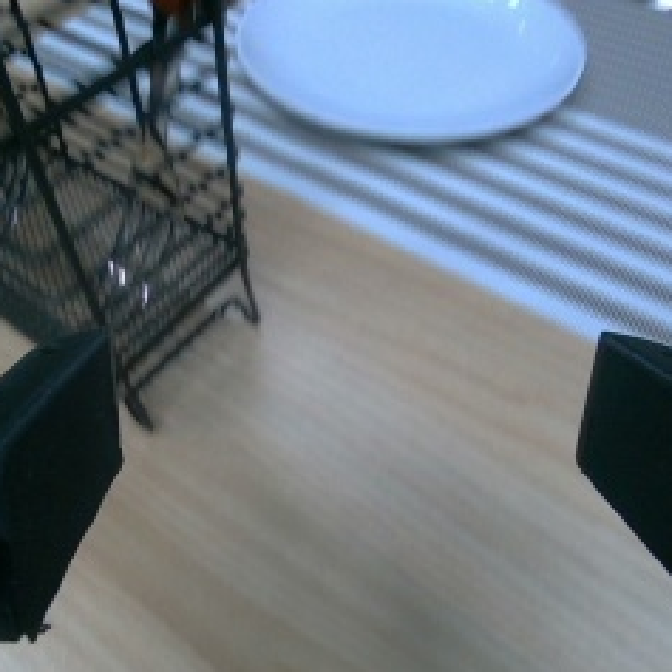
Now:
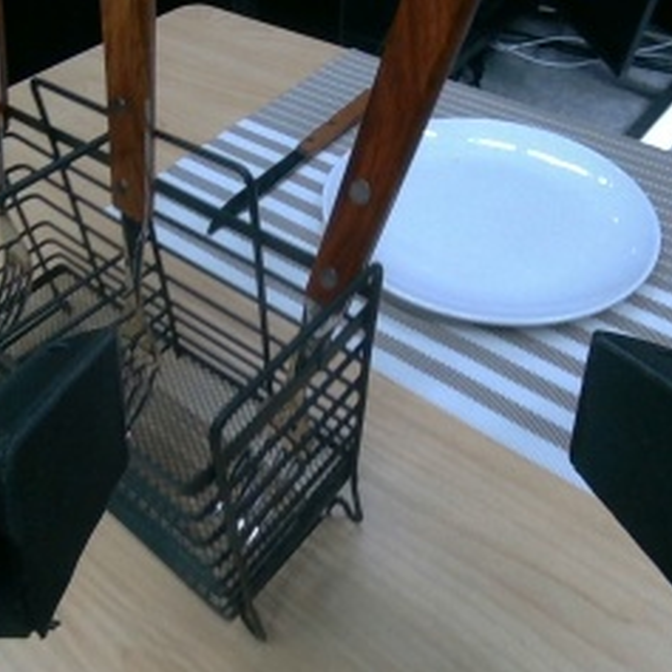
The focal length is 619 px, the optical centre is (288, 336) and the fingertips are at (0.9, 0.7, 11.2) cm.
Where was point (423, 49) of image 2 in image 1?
out of view
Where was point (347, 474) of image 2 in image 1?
[231, 267]
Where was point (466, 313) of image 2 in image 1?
[374, 127]
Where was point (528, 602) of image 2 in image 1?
[426, 389]
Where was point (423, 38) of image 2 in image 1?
out of view
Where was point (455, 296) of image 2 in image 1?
[366, 116]
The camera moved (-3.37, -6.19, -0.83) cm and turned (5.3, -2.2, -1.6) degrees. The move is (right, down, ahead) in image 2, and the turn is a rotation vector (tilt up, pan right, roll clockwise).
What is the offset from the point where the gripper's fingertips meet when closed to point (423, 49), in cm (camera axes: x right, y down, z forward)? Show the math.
Same point in image 1: out of view, so can't triangulate
Estimated depth ≈ 13.6 cm
Right of the camera = (x - centre x) * depth / focal length = (423 - 288) * 13.6 / 619 = 3.0 cm
Down from the camera = (y - centre y) * depth / focal length = (49 - 336) * 13.6 / 619 = -6.3 cm
From the fingertips = (right, down, depth) - fingertips = (3.0, -6.3, 13.6) - (0.9, 0.7, 11.2) = (2.1, -7.0, 2.4) cm
Between the fingers? no
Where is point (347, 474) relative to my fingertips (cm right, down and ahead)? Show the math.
Same point in image 1: (231, 267)
Lens distortion: small
Corrected for the turn = (231, 267) rotated by (-5.3, 2.2, 1.6) degrees = (256, 323)
Parallax in y = 323 - 474 = -151 px
Pixels from centre = 323 - 336 = -13 px
Depth = (focal length * move down - pixels from centre * move ahead) / parallax = (619 * (-6.19) - (-13) * (-0.83)) / (-151) = (-3831.61 - 10.79) / (-151) = -3842.4 / (-151) = 25.4 cm
Right of the camera = (x - centre x) * depth / focal length = (347 - 288) * 25.4 / 619 = 2.4 cm
Down from the camera = (y - centre y) * depth / focal length = (474 - 336) * 25.4 / 619 = 5.7 cm
From the fingertips = (right, down, depth) - fingertips = (2.4, 5.7, 25.4) - (0.9, 0.7, 11.2) = (1.5, 5.0, 14.2) cm
Between the fingers? no
